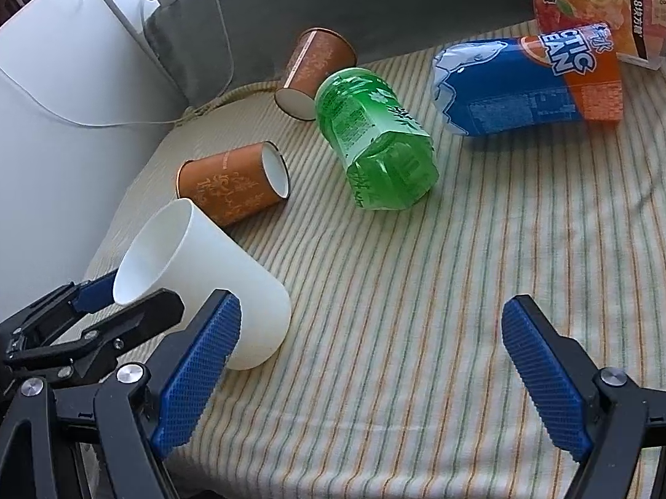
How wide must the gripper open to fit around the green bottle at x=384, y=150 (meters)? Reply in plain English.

Approximately 0.052m.

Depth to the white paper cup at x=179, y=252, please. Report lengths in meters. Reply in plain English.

0.165m.

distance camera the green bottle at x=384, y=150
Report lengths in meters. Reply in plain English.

Approximately 0.222m.

